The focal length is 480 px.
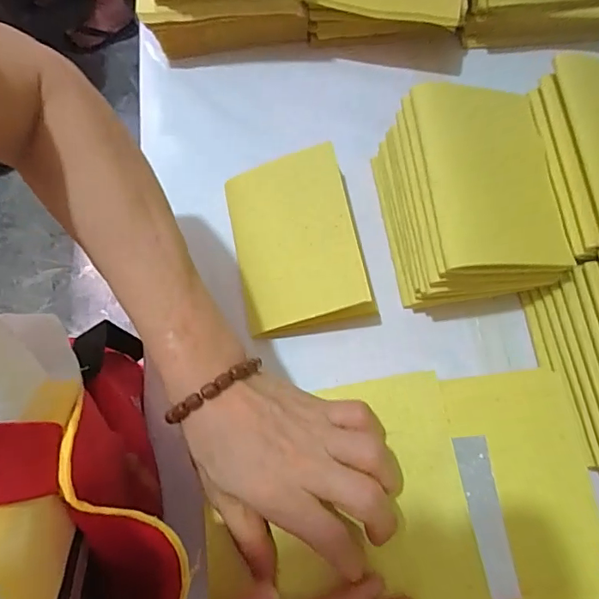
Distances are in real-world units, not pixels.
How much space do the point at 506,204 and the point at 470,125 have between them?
74 mm

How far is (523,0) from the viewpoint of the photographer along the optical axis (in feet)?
1.579

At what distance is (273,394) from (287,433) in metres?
0.026

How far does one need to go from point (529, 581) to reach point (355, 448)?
12.7 cm

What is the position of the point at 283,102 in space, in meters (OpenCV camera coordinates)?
(-0.017, -0.215, 0.521)

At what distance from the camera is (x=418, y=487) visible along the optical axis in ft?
0.904

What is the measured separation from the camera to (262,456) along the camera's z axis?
0.243 m

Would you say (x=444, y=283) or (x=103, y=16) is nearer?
(x=444, y=283)

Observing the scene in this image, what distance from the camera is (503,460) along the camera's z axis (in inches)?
11.25

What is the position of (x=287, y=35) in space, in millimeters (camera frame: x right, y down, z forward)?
(-13, -288, 521)

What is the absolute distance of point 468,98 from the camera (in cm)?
39.8

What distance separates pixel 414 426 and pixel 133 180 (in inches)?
8.56

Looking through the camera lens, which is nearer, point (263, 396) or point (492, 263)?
point (263, 396)

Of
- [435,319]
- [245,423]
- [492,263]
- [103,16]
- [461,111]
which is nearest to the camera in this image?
[245,423]

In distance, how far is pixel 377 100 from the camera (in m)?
0.524

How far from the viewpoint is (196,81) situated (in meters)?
0.524

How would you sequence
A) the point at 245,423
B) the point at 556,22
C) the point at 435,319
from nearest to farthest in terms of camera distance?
the point at 245,423 → the point at 435,319 → the point at 556,22

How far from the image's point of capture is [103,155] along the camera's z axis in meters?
0.261

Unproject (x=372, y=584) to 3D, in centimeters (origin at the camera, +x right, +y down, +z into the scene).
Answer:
(3.9, 15.3, 25.6)

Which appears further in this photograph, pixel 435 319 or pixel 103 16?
pixel 103 16

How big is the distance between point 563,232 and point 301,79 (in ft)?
1.035

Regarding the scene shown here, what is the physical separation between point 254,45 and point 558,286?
0.403 m

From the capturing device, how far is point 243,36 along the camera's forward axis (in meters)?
0.513
